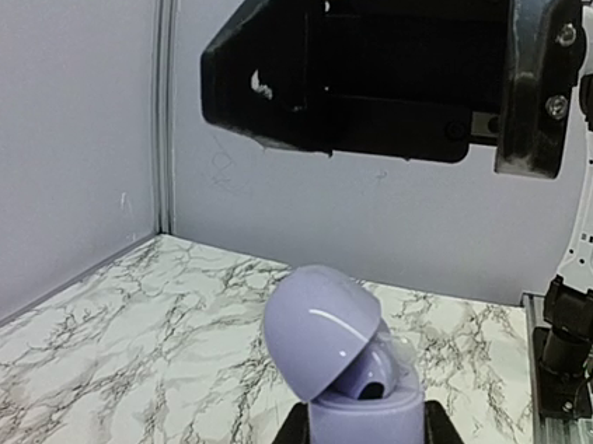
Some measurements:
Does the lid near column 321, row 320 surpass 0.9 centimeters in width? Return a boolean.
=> true
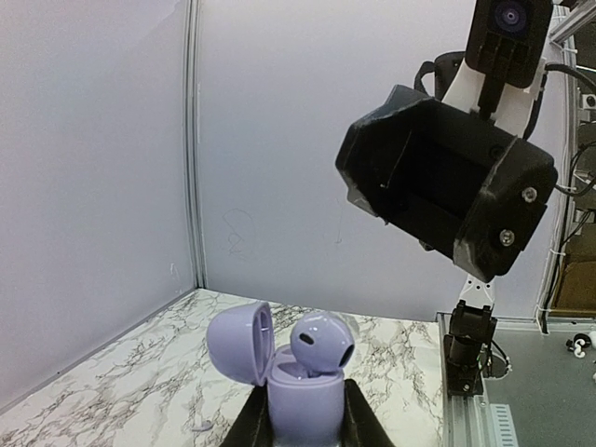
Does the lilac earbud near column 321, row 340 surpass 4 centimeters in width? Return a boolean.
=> false
